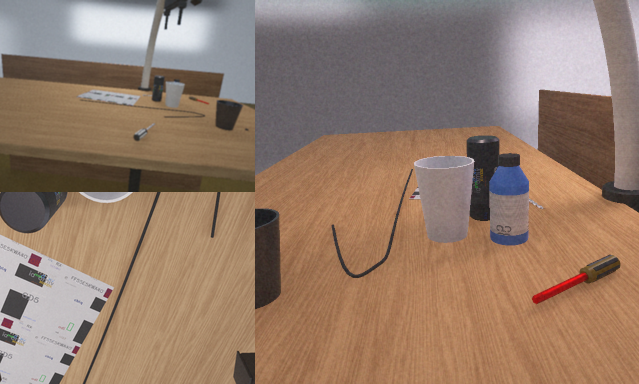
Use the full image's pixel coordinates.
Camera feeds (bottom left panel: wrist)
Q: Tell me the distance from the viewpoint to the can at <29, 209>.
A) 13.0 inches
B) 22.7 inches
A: A
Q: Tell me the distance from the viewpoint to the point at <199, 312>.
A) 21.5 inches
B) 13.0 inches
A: A
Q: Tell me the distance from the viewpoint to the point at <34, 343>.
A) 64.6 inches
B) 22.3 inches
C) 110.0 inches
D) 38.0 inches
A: B
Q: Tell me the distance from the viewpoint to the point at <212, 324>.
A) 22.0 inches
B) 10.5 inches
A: A
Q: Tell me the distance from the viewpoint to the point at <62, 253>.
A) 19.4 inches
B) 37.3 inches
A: A
